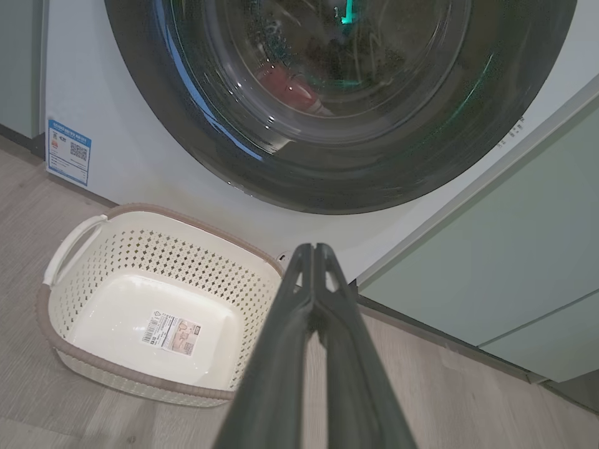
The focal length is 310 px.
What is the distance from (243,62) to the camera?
408 millimetres

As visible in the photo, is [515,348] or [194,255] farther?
[515,348]

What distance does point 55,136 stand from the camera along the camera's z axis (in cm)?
51.0

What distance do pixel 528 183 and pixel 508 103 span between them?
16.8cm

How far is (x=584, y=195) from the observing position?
43.8 cm

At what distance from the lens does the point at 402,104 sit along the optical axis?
390 mm

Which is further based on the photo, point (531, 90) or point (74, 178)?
point (74, 178)

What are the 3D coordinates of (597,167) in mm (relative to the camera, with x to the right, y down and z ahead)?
(434, -83, 403)

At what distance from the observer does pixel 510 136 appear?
1.271ft

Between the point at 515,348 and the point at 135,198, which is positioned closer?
the point at 135,198

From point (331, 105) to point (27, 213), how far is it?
551mm

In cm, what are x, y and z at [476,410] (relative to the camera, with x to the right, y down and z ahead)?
(46.7, 49.5, 77.8)

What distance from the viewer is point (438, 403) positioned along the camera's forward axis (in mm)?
729

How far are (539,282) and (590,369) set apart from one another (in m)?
0.56

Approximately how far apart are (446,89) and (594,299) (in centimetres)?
63.3

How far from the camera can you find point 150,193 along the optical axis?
562mm

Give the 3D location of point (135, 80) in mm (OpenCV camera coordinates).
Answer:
(-206, -181, 390)

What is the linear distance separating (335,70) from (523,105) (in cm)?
23.1

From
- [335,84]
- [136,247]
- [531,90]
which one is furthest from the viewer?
[136,247]

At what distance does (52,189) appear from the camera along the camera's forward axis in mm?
593

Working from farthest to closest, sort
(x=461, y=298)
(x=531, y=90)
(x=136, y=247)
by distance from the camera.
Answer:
(x=461, y=298), (x=136, y=247), (x=531, y=90)

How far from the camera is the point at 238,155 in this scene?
0.45m

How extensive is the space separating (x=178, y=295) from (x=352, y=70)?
1.539ft
